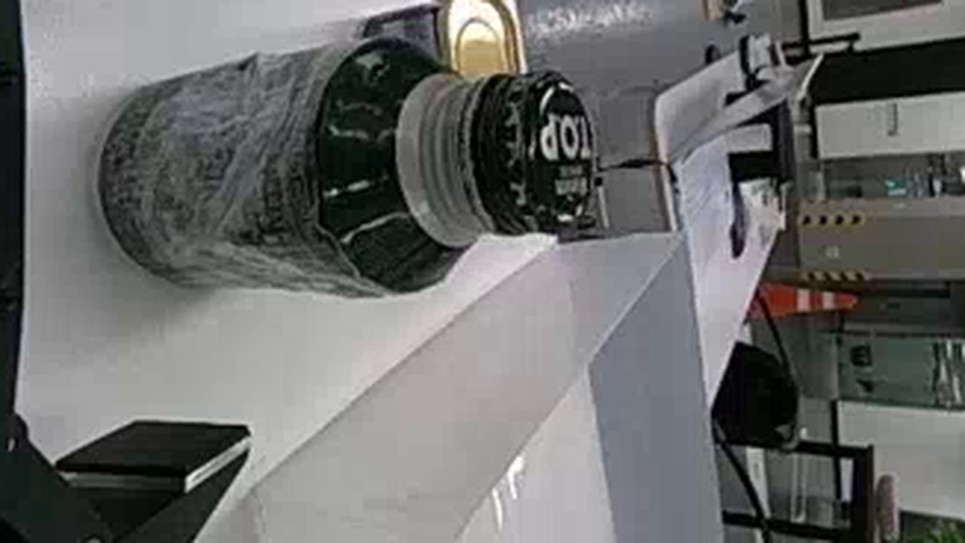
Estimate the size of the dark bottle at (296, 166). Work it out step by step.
True span ≈ 13.6 cm
Edge pixels: (101, 166), (594, 166)
Apparent span = 594 - 101 = 493 px
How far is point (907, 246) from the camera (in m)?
6.986
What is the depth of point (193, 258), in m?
0.166
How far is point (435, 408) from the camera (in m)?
0.242
